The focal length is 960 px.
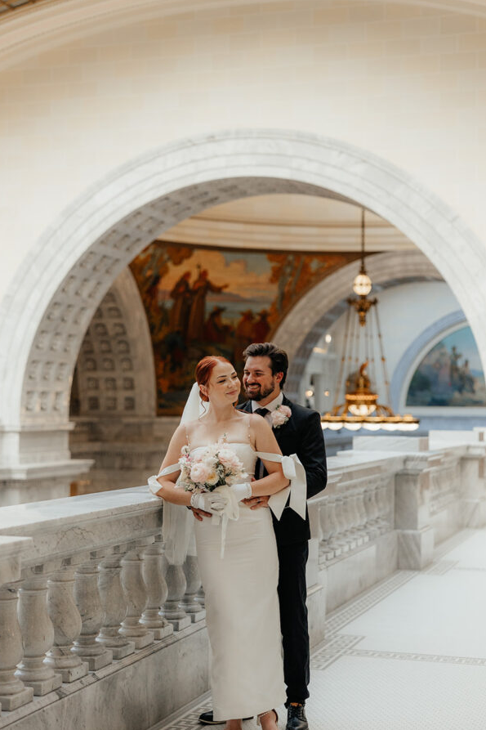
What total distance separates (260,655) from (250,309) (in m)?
17.8

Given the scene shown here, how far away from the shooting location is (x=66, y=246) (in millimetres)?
12723

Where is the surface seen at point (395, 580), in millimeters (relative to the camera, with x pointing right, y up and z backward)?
(1126, -1590, -7053)

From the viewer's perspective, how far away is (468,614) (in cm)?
586

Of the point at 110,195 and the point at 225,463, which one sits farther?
the point at 110,195

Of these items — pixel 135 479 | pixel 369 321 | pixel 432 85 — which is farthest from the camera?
pixel 369 321

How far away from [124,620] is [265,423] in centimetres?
96

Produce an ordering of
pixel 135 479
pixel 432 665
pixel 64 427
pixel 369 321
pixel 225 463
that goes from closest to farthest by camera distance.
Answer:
pixel 225 463 < pixel 432 665 < pixel 64 427 < pixel 135 479 < pixel 369 321

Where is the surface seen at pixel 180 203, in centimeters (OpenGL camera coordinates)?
(-86, 219, -1308)

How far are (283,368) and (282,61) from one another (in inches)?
357

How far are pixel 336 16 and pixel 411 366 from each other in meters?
16.0

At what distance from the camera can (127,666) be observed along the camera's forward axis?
357 cm

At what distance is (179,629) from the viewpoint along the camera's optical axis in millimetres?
4045

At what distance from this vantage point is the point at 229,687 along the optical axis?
11.2ft

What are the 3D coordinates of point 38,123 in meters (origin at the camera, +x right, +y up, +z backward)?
(-2.77, 3.28, -13.06)

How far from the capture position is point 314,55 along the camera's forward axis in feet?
39.0

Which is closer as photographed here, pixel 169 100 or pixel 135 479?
pixel 169 100

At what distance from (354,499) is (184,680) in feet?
9.07

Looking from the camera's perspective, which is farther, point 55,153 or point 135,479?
point 135,479

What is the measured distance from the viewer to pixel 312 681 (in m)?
4.40

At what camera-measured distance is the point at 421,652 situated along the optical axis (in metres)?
4.92

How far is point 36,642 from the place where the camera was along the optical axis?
10.2 ft

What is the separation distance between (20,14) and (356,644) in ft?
34.3
